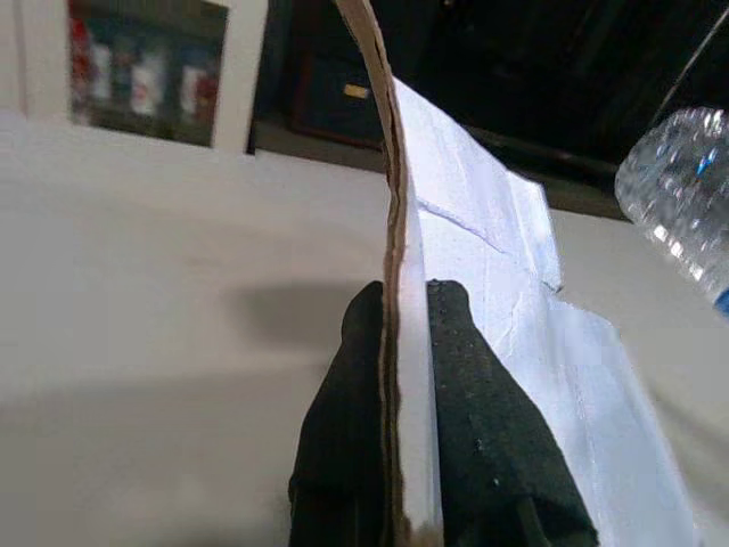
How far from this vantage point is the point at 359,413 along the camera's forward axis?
0.065 m

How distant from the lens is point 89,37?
72.0 centimetres

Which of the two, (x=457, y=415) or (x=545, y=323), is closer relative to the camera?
(x=457, y=415)

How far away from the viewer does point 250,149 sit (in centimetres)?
88.9

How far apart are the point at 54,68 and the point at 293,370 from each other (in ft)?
2.492

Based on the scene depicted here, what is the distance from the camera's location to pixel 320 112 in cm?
89.2

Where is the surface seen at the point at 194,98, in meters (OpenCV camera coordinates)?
(-0.308, -0.308, 0.808)

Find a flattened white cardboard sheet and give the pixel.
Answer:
(393, 227)

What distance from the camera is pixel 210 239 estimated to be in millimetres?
287

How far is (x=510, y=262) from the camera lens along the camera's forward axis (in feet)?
0.480

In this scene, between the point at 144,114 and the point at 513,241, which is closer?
the point at 513,241

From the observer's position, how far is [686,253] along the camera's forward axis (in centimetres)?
17.7

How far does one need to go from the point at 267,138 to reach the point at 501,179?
0.795 m

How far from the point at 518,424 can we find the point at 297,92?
892mm

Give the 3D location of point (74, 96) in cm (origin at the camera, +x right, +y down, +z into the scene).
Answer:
(-47.5, -28.6, 73.7)

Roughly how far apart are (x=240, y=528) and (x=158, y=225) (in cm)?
19.9

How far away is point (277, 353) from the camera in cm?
21.8

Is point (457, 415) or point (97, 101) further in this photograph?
point (97, 101)
